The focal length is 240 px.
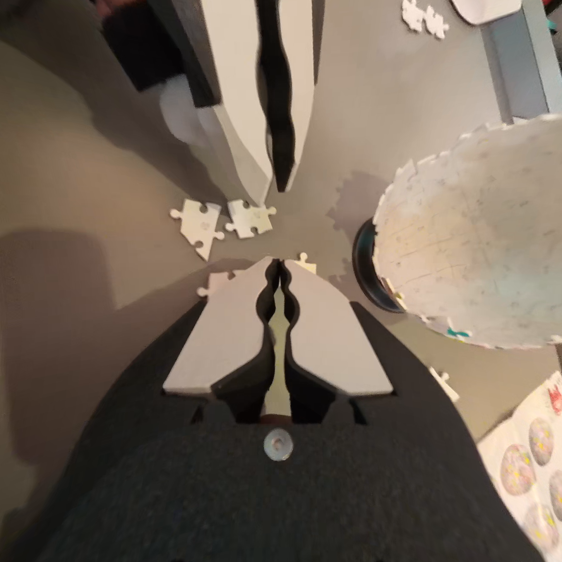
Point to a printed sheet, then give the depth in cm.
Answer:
(532, 471), 23.2 cm

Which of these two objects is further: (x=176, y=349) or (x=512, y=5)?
(x=512, y=5)

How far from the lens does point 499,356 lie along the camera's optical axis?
242 mm

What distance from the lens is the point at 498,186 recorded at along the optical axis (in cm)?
17.3

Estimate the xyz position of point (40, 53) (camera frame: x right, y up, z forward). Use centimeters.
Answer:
(-14.6, 13.9, 14.4)

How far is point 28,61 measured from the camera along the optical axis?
14.1 centimetres

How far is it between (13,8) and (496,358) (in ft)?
1.512

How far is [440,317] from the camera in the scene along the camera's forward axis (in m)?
0.126

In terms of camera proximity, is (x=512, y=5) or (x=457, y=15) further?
(x=512, y=5)

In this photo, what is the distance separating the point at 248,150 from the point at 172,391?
0.101m

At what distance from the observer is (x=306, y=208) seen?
19.1 centimetres

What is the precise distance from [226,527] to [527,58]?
1.944 feet

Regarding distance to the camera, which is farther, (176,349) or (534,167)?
(534,167)

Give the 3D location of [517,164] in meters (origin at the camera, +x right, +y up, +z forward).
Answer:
(0.155, 0.076, 0.154)

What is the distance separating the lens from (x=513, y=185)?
167mm

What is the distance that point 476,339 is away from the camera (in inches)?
5.70

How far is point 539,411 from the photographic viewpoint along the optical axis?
0.820ft

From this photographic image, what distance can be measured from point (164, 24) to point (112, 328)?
14.0 centimetres
